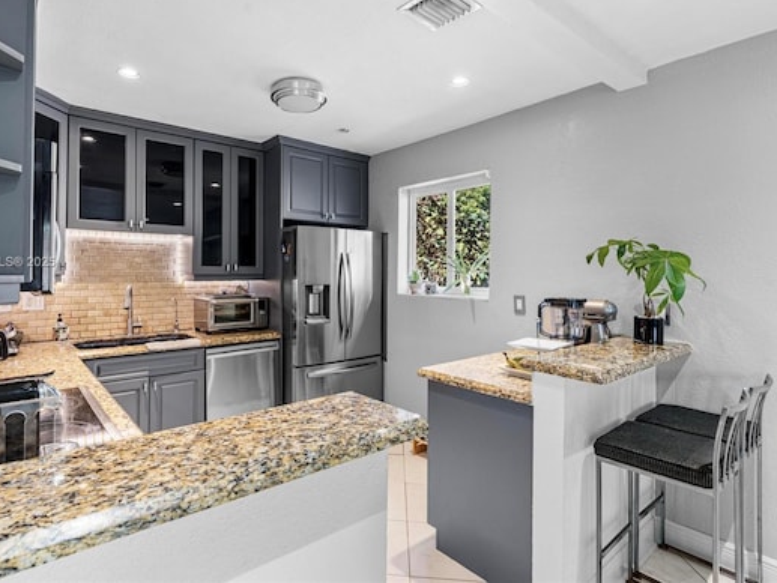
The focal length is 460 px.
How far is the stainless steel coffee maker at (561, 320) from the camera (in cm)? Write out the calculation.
Edges: (537, 324), (584, 324)
Real span ≈ 24.6 cm
Span in pixels = 584 - 537 = 47 px
Depth = focal length · real span / span in pixels = 460 · 24.6 / 47 = 240.8 cm
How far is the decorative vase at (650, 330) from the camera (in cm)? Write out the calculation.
Edges: (633, 330), (664, 330)
Real span ≈ 15.1 cm
Span in pixels = 664 - 633 = 31 px
Depth = focal length · real span / span in pixels = 460 · 15.1 / 31 = 224.1 cm
